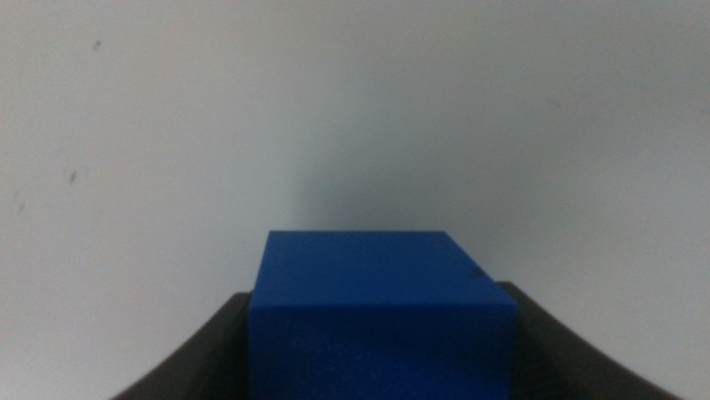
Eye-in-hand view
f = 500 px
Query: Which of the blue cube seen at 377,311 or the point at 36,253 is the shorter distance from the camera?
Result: The blue cube seen at 377,311.
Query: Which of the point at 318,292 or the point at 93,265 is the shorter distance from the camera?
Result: The point at 318,292.
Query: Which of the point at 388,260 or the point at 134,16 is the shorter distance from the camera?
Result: The point at 388,260.
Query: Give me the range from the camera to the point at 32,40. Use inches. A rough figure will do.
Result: 6 inches.
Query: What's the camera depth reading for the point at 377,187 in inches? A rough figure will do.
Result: 7 inches.
